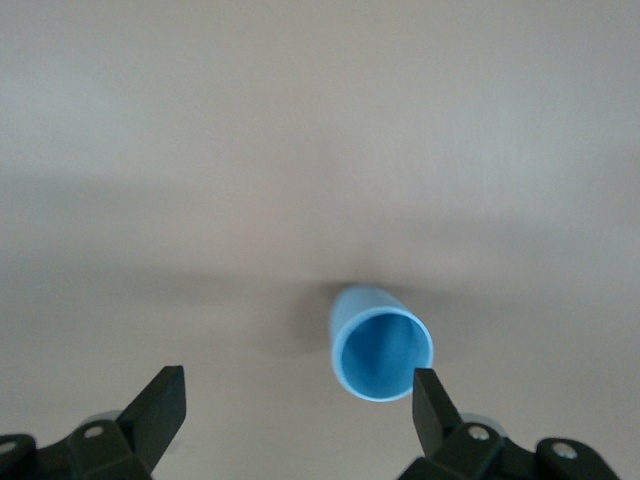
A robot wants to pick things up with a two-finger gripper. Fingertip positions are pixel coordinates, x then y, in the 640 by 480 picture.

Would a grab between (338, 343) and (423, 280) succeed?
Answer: No

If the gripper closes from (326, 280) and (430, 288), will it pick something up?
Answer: No

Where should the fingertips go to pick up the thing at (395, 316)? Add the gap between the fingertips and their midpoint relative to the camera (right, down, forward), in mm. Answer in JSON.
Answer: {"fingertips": [[326, 365], [425, 315]], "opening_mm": 90, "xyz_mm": [43, 78, 313]}

